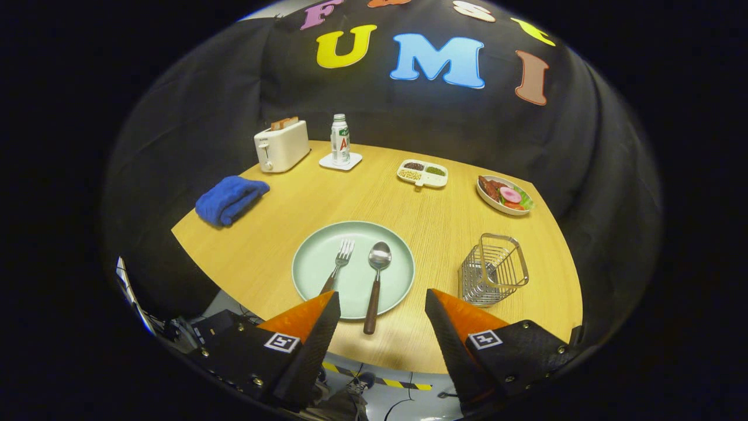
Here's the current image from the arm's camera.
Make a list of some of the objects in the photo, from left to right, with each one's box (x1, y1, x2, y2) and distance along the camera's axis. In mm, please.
1. blue towel: [195, 176, 269, 227], 364 mm
2. white toaster: [254, 120, 310, 172], 539 mm
3. light green plate: [292, 221, 415, 320], 324 mm
4. fork: [320, 239, 355, 295], 333 mm
5. white bottle: [331, 113, 350, 166], 576 mm
6. spoon with wooden handle: [363, 241, 392, 334], 335 mm
7. white divided dish: [397, 159, 448, 188], 563 mm
8. metal wire basket: [458, 233, 529, 307], 296 mm

